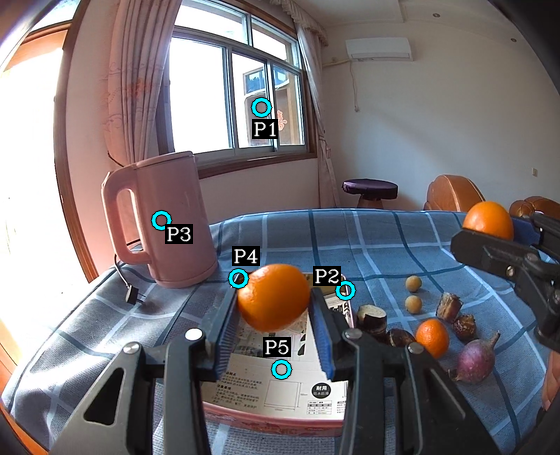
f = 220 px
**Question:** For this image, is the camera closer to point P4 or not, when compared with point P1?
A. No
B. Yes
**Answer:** B

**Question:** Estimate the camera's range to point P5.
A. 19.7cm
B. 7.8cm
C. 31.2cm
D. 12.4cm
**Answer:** A

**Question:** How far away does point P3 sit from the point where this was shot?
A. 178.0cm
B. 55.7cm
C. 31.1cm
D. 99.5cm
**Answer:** C

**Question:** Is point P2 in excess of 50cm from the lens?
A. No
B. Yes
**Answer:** A

